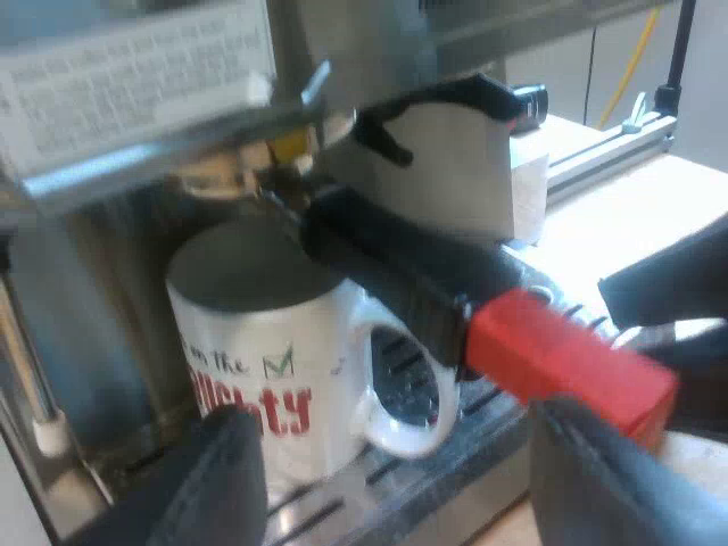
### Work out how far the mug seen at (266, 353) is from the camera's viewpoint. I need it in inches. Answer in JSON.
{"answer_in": 10.0}

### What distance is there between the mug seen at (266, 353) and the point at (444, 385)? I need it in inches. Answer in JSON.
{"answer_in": 2.9}

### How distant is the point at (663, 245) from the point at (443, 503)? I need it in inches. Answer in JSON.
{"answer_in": 13.9}

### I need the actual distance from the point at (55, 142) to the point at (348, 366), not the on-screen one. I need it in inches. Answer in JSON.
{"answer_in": 6.0}

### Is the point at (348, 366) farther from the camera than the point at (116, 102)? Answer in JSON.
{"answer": true}

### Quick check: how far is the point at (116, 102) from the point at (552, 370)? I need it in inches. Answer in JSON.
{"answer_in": 4.5}

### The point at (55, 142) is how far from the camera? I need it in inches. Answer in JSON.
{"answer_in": 6.0}

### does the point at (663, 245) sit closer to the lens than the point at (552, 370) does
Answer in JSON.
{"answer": false}

